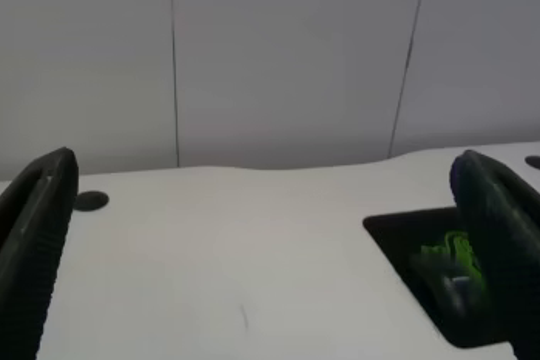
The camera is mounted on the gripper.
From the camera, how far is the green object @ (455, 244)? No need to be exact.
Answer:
roughly 694 mm
